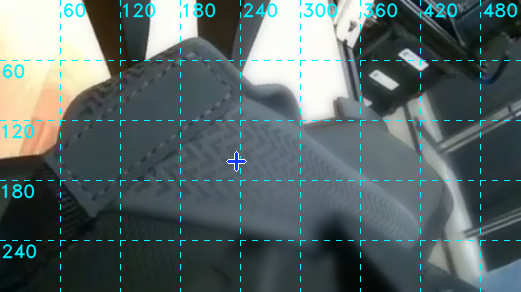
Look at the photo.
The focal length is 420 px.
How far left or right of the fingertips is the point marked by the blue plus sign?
Left by 0.015 meters
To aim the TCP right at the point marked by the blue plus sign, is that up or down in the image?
Up
